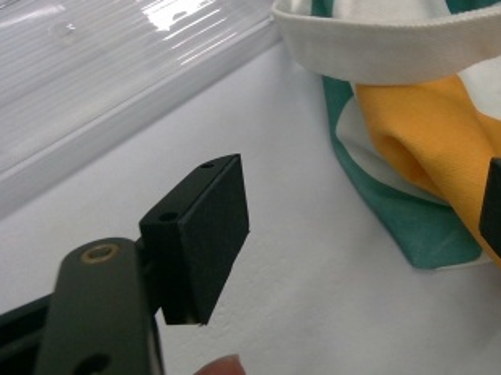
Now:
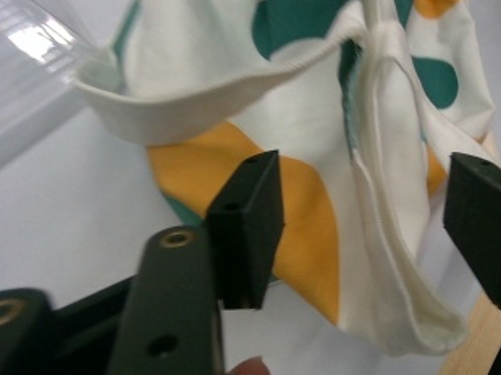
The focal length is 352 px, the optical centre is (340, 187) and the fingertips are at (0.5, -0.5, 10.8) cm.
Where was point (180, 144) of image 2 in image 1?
[412, 86]
